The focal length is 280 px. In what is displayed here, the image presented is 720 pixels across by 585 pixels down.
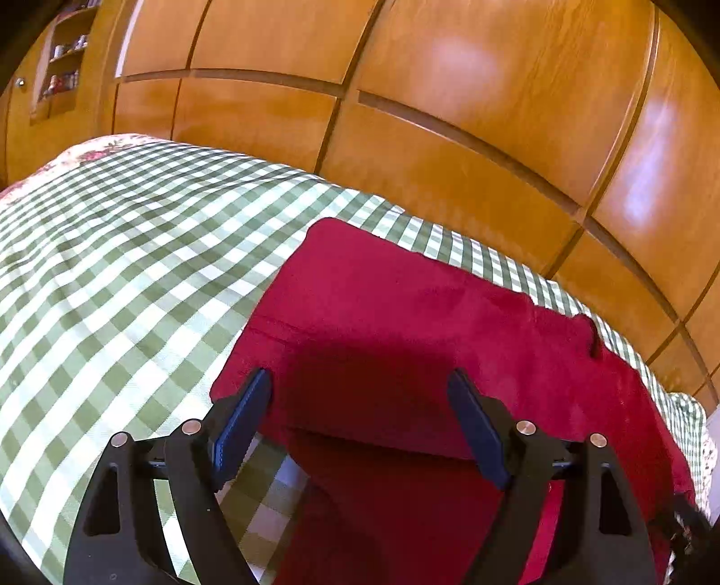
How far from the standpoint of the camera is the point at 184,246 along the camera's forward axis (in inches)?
6.80

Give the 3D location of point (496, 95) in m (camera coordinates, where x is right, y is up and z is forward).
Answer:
(0.178, 0.268, 0.254)

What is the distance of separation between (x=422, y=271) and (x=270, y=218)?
0.459 feet

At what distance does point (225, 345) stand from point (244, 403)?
0.200 feet

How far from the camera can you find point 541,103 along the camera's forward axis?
9.24 inches

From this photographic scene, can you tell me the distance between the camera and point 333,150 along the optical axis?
1.200ft

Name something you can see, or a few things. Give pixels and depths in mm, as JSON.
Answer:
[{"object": "wardrobe", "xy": [450, 134], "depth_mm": 309}, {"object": "red garment", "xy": [405, 315], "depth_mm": 174}]

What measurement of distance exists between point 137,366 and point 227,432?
8.0 centimetres

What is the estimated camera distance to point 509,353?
173mm

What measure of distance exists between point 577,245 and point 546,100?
0.722ft

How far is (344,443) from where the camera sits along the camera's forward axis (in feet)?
0.364

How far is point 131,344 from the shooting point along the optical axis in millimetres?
108

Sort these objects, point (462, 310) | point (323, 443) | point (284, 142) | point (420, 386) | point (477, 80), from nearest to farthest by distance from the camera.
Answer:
point (323, 443), point (420, 386), point (462, 310), point (477, 80), point (284, 142)

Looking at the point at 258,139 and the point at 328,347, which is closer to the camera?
the point at 328,347

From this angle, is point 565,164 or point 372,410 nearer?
point 372,410

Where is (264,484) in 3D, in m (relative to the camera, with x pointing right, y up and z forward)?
(-0.040, -0.077, 0.092)

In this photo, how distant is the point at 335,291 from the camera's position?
0.172m

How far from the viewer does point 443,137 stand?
31.4cm
